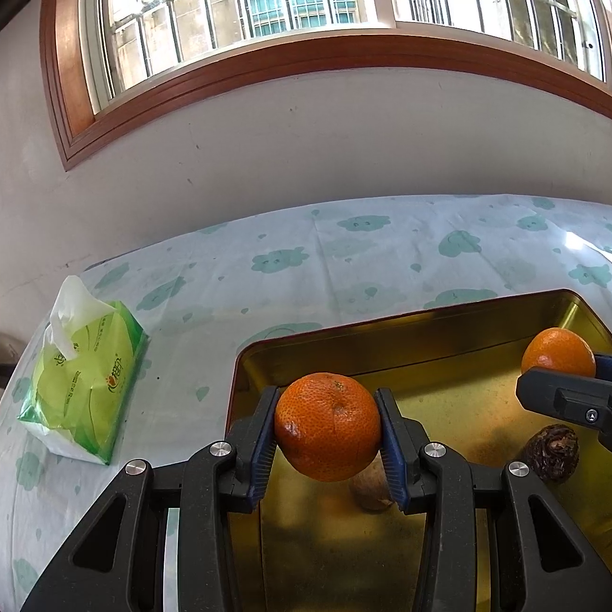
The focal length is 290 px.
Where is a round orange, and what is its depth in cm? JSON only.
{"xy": [327, 426], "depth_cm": 8.9}
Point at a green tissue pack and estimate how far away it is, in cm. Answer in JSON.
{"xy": [85, 386], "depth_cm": 15.2}
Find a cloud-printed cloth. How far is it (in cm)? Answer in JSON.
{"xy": [372, 250], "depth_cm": 30.7}
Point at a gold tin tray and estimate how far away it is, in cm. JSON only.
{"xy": [419, 344], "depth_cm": 17.8}
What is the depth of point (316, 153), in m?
0.466
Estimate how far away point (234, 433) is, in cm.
8.8
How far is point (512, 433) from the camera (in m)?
0.143
